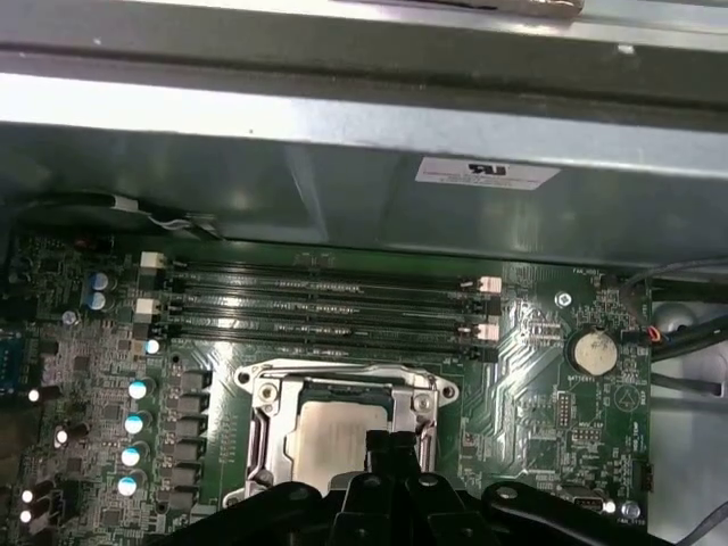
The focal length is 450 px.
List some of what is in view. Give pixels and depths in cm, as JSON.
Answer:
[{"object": "cpu", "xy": [334, 439], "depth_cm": 19.7}, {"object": "coin battery", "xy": [592, 350], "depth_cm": 20.5}]

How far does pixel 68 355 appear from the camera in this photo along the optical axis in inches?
8.07

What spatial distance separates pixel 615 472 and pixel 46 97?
24.6 centimetres

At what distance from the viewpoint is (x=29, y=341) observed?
0.672ft

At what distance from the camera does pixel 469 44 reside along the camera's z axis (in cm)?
6.4

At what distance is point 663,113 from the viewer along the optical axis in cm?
6.5

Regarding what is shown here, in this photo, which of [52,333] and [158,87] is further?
[52,333]

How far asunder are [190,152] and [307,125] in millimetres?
66

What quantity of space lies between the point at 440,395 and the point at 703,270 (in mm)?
136

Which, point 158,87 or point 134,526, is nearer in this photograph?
point 158,87

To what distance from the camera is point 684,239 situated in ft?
0.503

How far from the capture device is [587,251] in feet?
0.609

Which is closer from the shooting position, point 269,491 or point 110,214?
point 269,491

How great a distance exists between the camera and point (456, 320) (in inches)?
8.16

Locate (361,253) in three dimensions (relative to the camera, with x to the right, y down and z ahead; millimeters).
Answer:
(0, -11, 204)

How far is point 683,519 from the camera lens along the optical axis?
21.9 centimetres

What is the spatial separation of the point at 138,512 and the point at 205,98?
0.204 metres

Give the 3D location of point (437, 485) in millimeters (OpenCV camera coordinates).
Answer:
(19, 52, 112)
